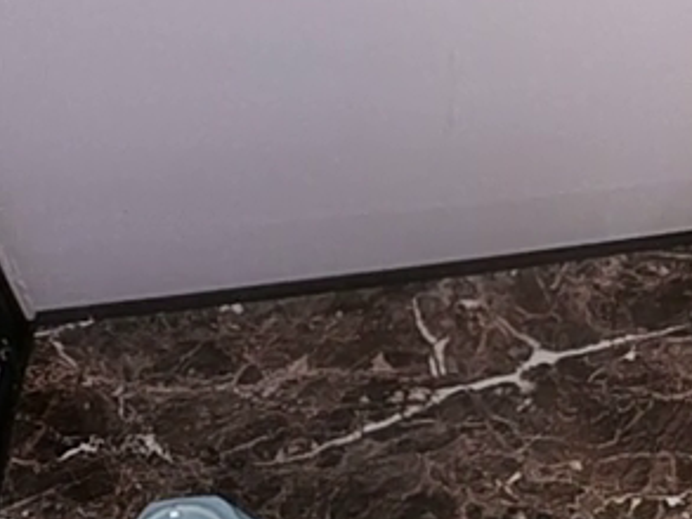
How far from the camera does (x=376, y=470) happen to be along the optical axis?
0.462 meters

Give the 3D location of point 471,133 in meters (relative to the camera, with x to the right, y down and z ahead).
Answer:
(0.083, -0.085, 0.535)

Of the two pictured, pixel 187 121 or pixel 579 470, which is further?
pixel 187 121

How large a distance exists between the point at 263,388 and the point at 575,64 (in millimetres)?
292

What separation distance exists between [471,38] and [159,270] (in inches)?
11.09

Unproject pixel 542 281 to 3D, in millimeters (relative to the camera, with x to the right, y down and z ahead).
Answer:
(138, 16, 562)

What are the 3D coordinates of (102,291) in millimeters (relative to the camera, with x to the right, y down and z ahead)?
(-187, 25, 606)

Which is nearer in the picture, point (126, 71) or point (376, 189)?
point (126, 71)

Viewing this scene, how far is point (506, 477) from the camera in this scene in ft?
1.468

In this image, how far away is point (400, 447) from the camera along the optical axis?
0.471 m

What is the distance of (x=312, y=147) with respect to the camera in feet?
1.754

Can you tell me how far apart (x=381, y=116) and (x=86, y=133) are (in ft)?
0.644

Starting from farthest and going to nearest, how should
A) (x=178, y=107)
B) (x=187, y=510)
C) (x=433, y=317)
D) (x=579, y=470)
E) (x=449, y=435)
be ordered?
1. (x=433, y=317)
2. (x=178, y=107)
3. (x=449, y=435)
4. (x=579, y=470)
5. (x=187, y=510)

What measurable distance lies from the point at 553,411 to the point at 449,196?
17.3cm

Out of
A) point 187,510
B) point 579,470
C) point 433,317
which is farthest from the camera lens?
point 433,317

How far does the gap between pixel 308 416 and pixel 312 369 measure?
0.128 ft

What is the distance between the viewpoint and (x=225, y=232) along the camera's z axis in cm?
57.7

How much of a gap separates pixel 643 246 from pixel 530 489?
23.1cm

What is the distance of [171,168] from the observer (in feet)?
1.764

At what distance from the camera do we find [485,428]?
1.556 ft

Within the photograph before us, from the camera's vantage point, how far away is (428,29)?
48.3 cm

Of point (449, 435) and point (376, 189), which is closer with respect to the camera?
point (449, 435)

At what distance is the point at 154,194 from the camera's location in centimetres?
55.1
